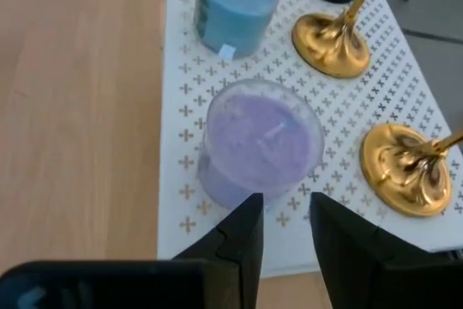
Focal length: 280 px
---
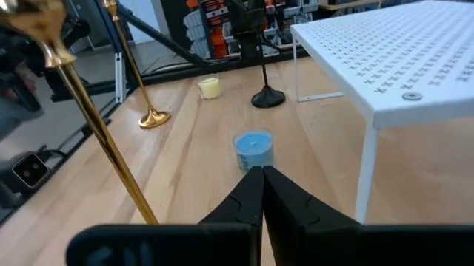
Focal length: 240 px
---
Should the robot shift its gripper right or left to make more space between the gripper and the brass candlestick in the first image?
left
